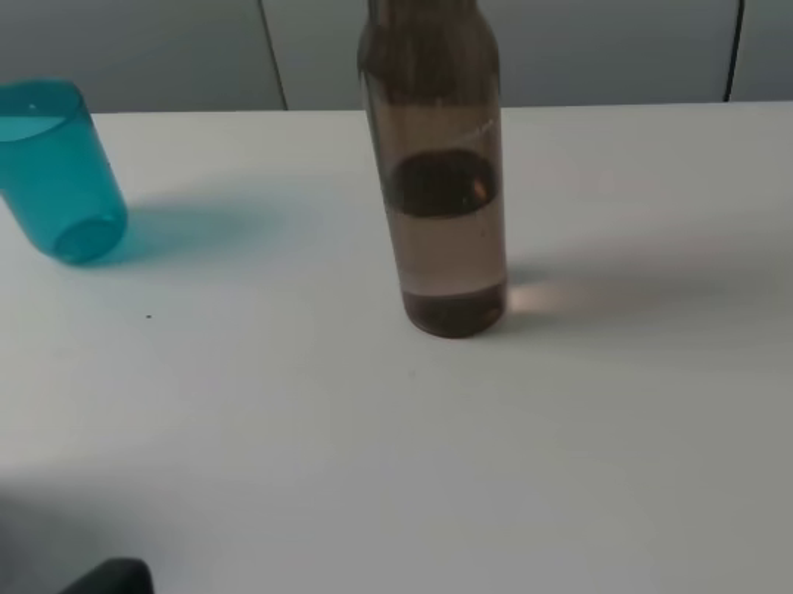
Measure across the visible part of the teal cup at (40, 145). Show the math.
Actual span ~ 11.4 cm
Opposite edges: (16, 83), (87, 261)
Span in the image = sqrt((87 - 16)**2 + (261 - 83)**2) = 192 px
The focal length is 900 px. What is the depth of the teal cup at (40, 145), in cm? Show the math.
Distance = focal length * actual span / span in the image = 900 * 11.4 / 192 = 53.4 cm
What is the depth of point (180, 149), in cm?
64.5
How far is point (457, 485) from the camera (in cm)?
44.6
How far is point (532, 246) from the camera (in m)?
0.560
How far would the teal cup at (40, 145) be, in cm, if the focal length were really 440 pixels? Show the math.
Distance = focal length * actual span / span in the image = 440 * 11.4 / 192 = 26.1 cm
